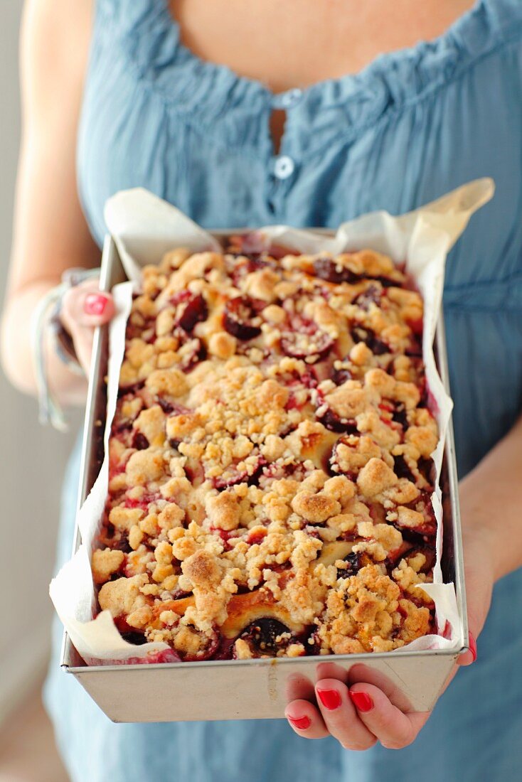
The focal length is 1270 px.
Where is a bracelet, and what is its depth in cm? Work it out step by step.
Location: (57, 342)
Endpoints: (45, 423), (67, 270)
Span in the image = sqrt((67 - 45)^2 + (423 - 270)^2) = 155 px
Physical span: about 10.5 cm
Depth = focal length * physical span / span in the image = 1270 * 10.5 / 155 = 86.0 cm
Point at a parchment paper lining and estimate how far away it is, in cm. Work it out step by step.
Location: (174, 229)
Endpoints: (69, 633), (480, 179)
Span in the image = sqrt((480 - 69)^2 + (633 - 179)^2) = 612 px
Physical span: about 36.4 cm
Depth = focal length * physical span / span in the image = 1270 * 36.4 / 612 = 75.5 cm
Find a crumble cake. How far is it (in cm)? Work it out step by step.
Location: (271, 459)
Endpoints: (258, 656), (283, 252)
Span in the image = sqrt((283 - 258)^2 + (656 - 252)^2) = 405 px
Physical span: about 21.4 cm
Depth = focal length * physical span / span in the image = 1270 * 21.4 / 405 = 67.1 cm
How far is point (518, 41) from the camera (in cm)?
81.1
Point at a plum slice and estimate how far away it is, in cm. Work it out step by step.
Location: (265, 636)
Endpoints: (239, 636), (290, 638)
Span in the image = sqrt((290 - 239)^2 + (638 - 636)^2) = 51 px
Physical span: about 2.5 cm
Depth = focal length * physical span / span in the image = 1270 * 2.5 / 51 = 62.3 cm
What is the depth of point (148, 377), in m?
0.71
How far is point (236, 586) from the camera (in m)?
0.63
